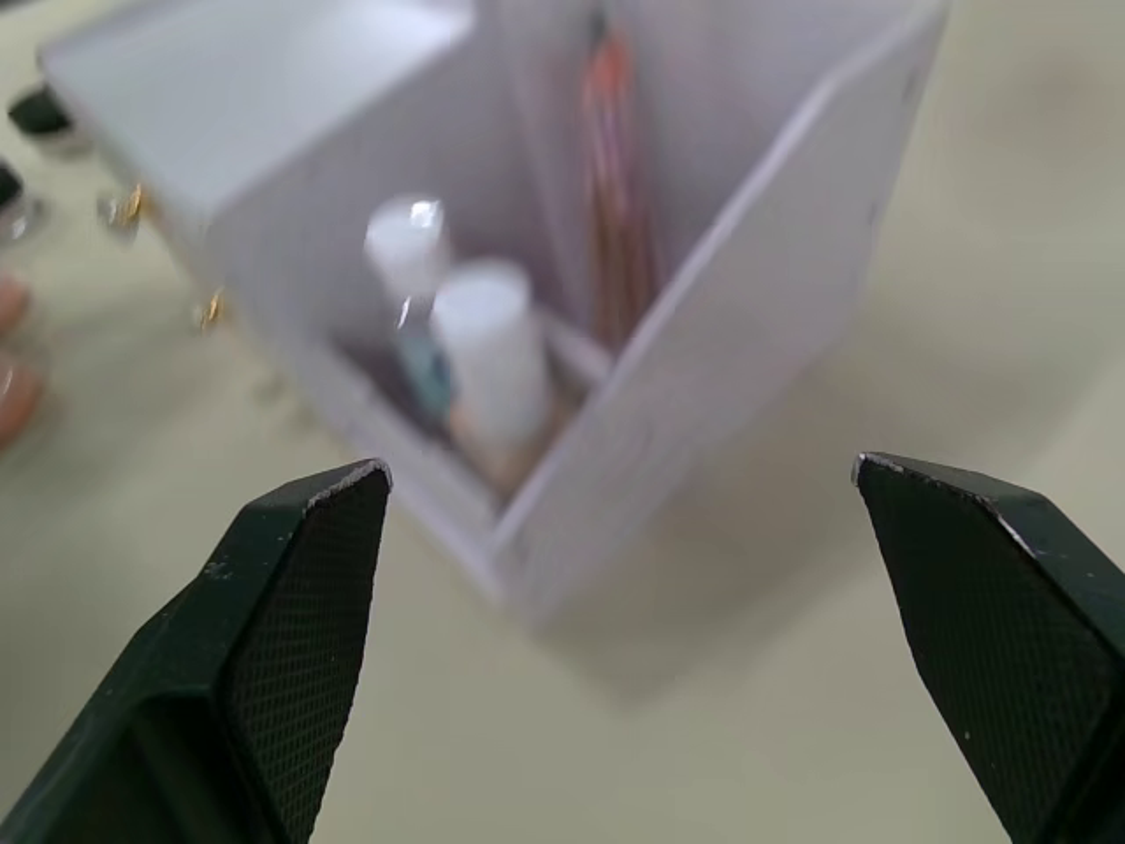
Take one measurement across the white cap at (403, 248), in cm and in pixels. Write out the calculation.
Real span ~ 2.3 cm
Edges: (367, 255), (447, 240)
Span in the image = sqrt((447 - 367)**2 + (255 - 240)**2) = 81 px
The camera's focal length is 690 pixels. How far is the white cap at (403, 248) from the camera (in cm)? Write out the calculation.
Depth = focal length * real span / span in the image = 690 * 2.3 / 81 = 19.6 cm
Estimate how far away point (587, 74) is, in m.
0.228
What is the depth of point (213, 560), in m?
0.065
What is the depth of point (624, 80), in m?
0.237
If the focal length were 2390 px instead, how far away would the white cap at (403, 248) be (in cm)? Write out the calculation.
Depth = focal length * real span / span in the image = 2390 * 2.3 / 81 = 67.9 cm
